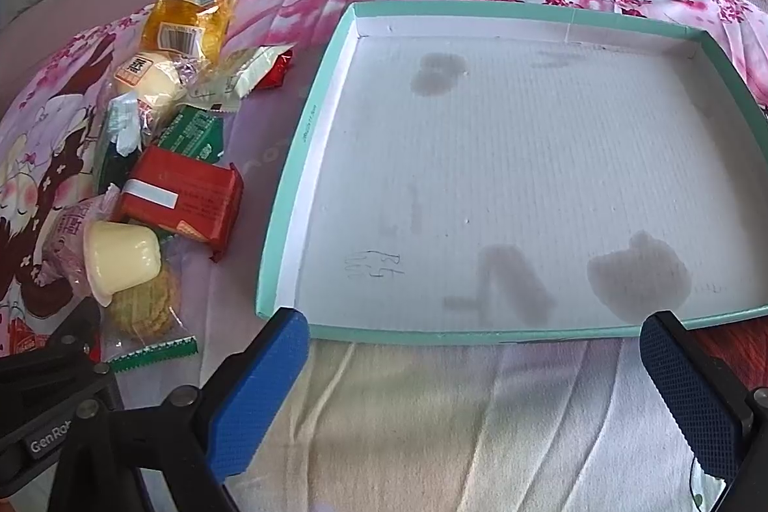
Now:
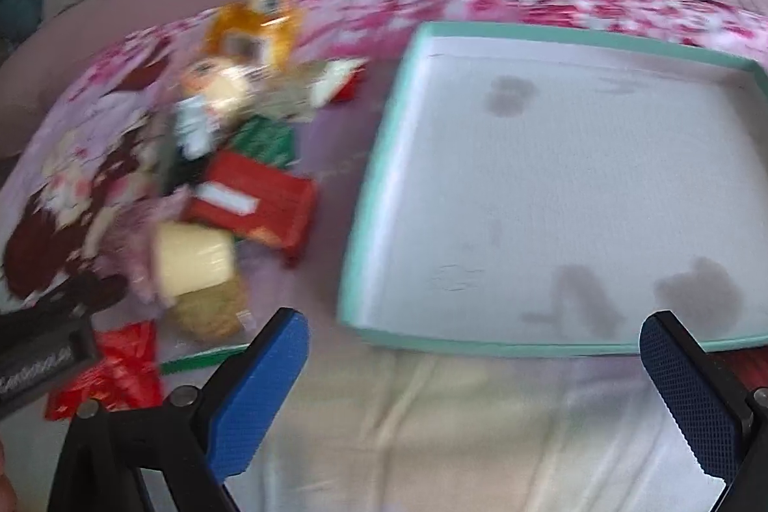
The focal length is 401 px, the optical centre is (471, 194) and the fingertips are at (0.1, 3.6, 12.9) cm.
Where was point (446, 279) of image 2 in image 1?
[366, 266]
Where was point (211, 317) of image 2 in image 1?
[144, 315]
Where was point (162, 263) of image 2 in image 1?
[95, 263]
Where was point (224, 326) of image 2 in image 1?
[157, 322]
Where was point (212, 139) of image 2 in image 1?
[144, 135]
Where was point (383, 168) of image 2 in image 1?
[304, 155]
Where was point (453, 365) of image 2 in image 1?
[373, 355]
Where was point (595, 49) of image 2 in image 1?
[533, 23]
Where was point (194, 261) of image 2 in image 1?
[123, 259]
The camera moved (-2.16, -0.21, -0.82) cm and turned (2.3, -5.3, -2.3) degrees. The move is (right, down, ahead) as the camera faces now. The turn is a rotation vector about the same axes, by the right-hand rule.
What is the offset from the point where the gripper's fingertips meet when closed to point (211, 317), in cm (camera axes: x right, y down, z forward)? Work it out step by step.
Same point in image 1: (144, 315)
Lens distortion: too large to triangulate
Depth by eye ≈ 16.5 cm
Right of the camera ≈ -13.2 cm
Down from the camera ≈ 6.3 cm
From the fingertips = (right, down, depth) - fingertips = (-13.2, 6.3, 16.5) - (0.1, 3.6, 12.9) = (-13.3, 2.7, 3.6) cm
Would closing now pinch that exact spot? no
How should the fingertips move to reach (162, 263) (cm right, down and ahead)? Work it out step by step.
Same point in image 1: (95, 263)
Lens distortion: too large to triangulate
Depth by eye ≈ 14.6 cm
Right of the camera ≈ -14.6 cm
Down from the camera ≈ 3.2 cm
From the fingertips = (right, down, depth) - fingertips = (-14.6, 3.2, 14.6) - (0.1, 3.6, 12.9) = (-14.7, -0.4, 1.7) cm
Would closing now pinch that exact spot? no
